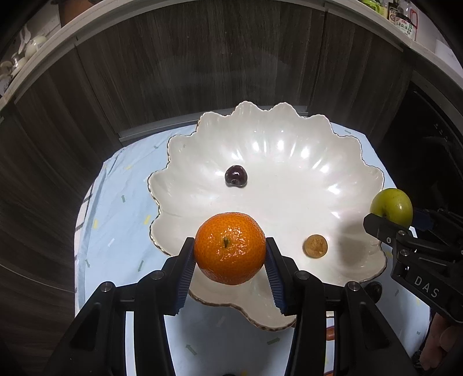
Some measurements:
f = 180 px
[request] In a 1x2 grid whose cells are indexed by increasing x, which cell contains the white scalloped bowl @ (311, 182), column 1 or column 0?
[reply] column 1
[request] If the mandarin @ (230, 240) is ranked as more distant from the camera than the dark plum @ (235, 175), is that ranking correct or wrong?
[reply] wrong
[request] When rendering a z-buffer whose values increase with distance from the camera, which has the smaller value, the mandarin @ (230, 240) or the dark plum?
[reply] the mandarin
